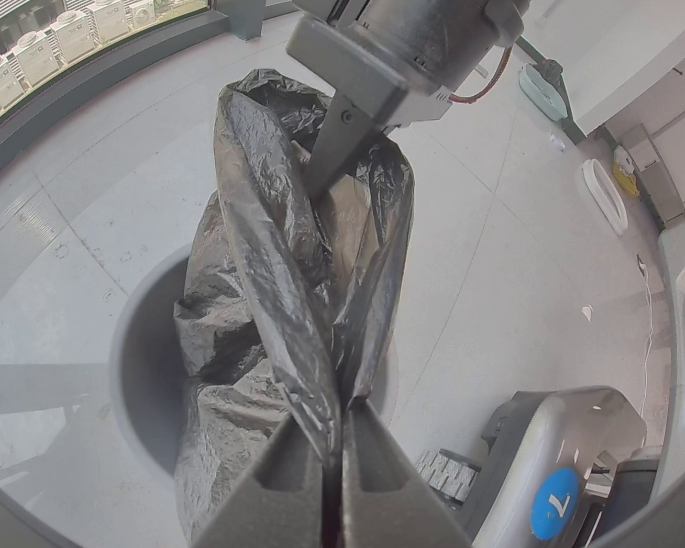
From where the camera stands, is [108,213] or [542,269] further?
[542,269]

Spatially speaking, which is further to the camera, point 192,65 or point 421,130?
point 421,130

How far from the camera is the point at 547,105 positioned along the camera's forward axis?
117.7cm

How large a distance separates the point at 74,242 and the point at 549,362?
1155mm

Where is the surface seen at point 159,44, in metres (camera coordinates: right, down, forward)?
(-0.433, -0.543, 0.428)

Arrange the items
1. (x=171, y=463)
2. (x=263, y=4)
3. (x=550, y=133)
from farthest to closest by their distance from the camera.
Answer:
(x=550, y=133) > (x=263, y=4) > (x=171, y=463)

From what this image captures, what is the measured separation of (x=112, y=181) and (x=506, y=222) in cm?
99.1

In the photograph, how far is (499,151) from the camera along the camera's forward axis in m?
0.855

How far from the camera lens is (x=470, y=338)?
58.2 cm

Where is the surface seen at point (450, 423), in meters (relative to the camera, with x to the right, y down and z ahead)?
(0.224, 0.310, 0.511)

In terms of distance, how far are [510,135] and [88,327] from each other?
1.407 m

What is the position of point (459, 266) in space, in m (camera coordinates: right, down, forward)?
(0.279, -0.016, 0.625)

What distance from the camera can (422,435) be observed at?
484 mm

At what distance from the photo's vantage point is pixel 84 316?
0.323 m

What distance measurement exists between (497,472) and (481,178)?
75.3 centimetres

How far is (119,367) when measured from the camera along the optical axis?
154 mm

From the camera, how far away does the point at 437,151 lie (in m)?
0.715

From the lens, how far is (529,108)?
3.772ft

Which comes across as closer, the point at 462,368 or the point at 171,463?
the point at 171,463

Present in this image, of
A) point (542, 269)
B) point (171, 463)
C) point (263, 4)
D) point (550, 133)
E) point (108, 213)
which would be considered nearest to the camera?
point (171, 463)

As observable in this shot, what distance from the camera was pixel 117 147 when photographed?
398 mm

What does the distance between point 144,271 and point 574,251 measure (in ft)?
4.397
